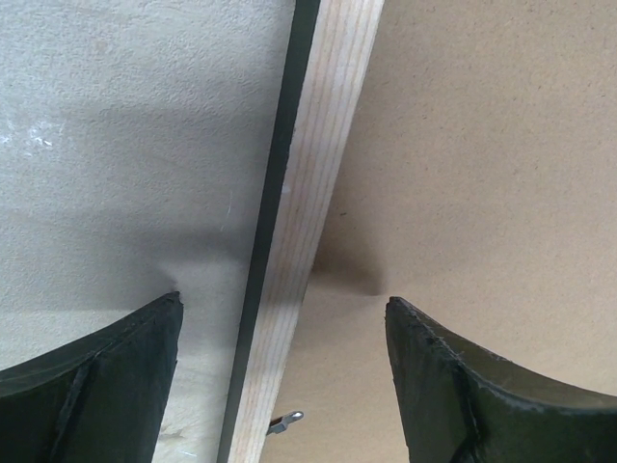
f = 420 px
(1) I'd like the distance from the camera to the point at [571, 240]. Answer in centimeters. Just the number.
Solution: 18.1
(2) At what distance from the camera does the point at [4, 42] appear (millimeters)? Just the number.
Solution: 94
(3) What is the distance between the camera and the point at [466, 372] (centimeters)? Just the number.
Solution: 8.0
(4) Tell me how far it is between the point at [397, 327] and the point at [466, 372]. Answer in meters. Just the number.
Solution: 0.047
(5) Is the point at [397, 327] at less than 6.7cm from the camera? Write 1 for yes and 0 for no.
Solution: 0
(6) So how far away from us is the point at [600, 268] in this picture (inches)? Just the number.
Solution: 7.8
